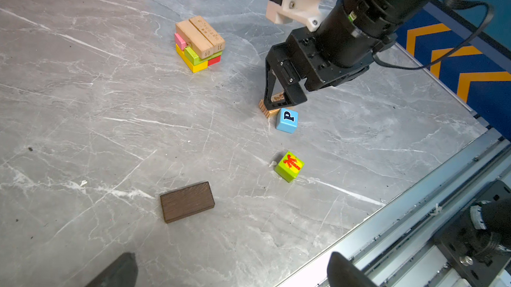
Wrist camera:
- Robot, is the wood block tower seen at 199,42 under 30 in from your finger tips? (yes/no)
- Yes.
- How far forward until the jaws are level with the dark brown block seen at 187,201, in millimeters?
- Counting only the direction the gripper points, the dark brown block seen at 187,201 is ahead of the jaw tips by 126 mm.
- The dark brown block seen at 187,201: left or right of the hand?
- The dark brown block seen at 187,201 is positioned to the gripper's left.
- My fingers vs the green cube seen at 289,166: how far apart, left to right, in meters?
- The left-right offset of the green cube seen at 289,166 with respect to the end effector is 0.082 m right.
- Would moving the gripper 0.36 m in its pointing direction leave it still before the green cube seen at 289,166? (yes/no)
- No.
